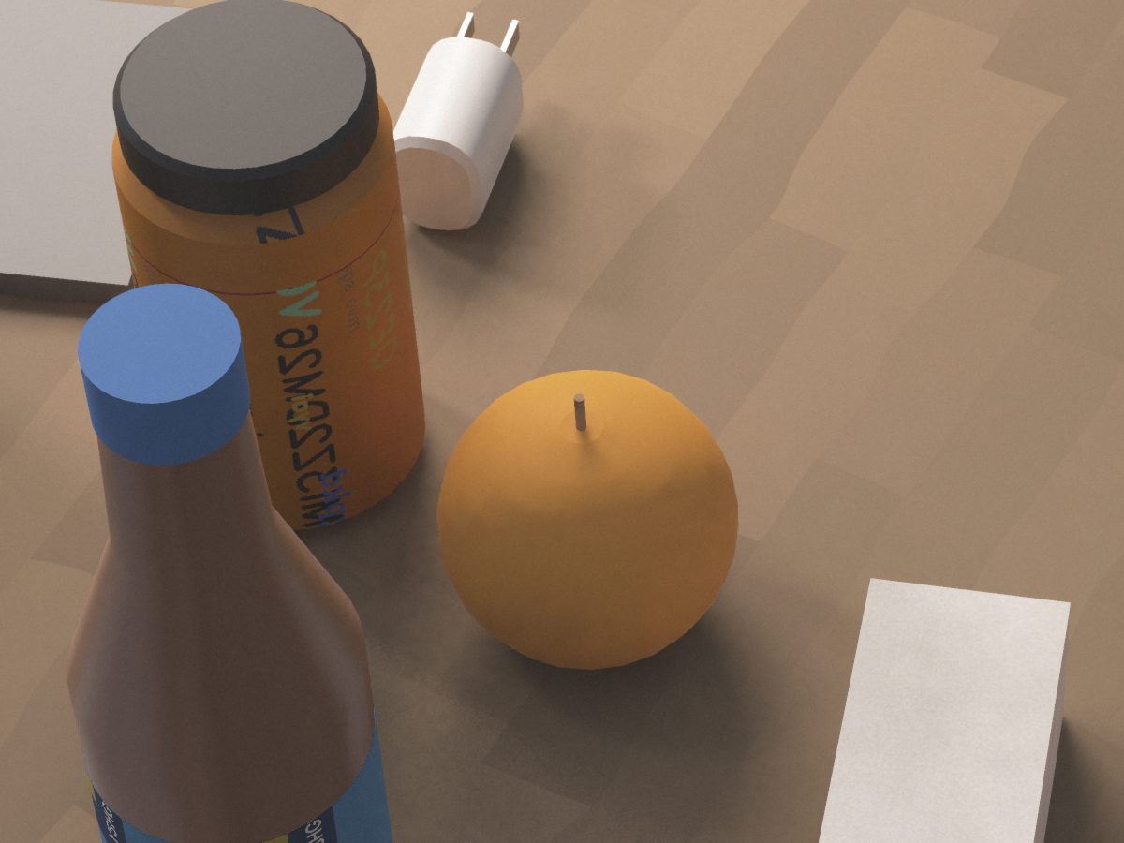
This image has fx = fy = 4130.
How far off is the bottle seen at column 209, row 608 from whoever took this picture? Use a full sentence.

The bottle seen at column 209, row 608 is at a depth of 0.789 meters.

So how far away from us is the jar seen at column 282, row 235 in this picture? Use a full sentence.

From the lens, the jar seen at column 282, row 235 is about 0.947 meters away.

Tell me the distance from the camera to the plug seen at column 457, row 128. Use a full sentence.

By my estimate, the plug seen at column 457, row 128 is 1.076 meters from the camera.

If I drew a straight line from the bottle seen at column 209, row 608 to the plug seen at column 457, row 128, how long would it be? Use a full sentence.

In the real scene, the bottle seen at column 209, row 608 and the plug seen at column 457, row 128 are separated by 0.310 meters, point to point.

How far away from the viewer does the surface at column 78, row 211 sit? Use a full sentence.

In this image, the depth of the surface at column 78, row 211 is roughly 1.097 meters.

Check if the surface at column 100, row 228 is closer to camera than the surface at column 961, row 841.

no

